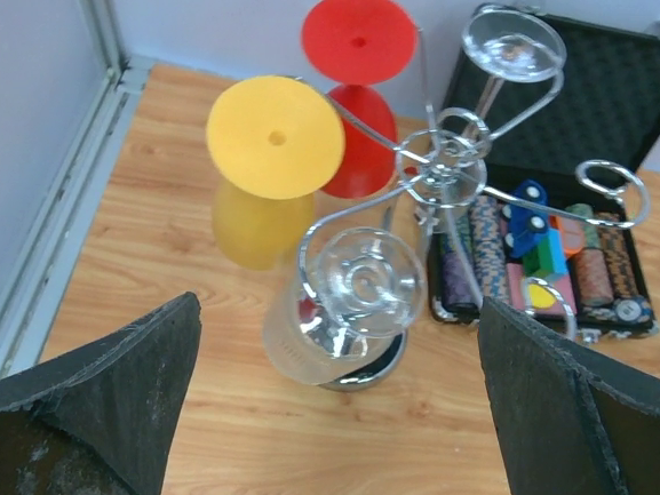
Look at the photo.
**Question:** How distant is the spot at pixel 619,168 from the spot at pixel 106,343?
A: 28.3 in B: 9.8 in C: 16.7 in D: 5.8 in
**Answer:** A: 28.3 in

**Question:** Work out whether the spot at pixel 331,405 or the spot at pixel 347,151 is the more distant one.
A: the spot at pixel 347,151 B: the spot at pixel 331,405
**Answer:** B: the spot at pixel 331,405

**Question:** I'm checking: the spot at pixel 424,98 further than 40 in from the camera?
A: No B: Yes
**Answer:** A: No

